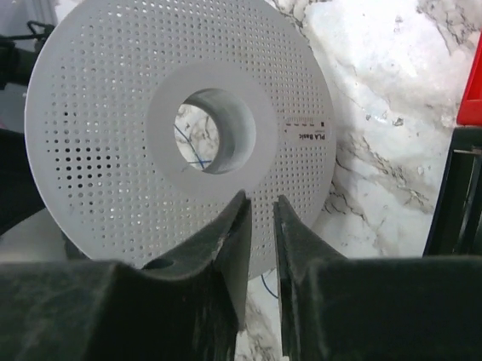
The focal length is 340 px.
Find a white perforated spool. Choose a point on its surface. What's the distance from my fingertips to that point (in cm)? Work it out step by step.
Where the fingertips would meet: pixel (262, 202), depth ~ 14.9 cm
White perforated spool: pixel (157, 37), depth ~ 19.1 cm
Forward = object depth - fingertip depth = 19.1 - 14.9 = 4.2 cm
Right of the fingertips ~ -6.2 cm
Down from the fingertips ~ -8.9 cm
Total distance = sqrt(forward**2 + right**2 + down**2) = sqrt(4.2**2 + (-6.2)**2 + (-8.9)**2) = 11.6 cm
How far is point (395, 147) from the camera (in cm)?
26.5
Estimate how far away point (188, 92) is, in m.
0.200
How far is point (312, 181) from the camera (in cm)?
24.8
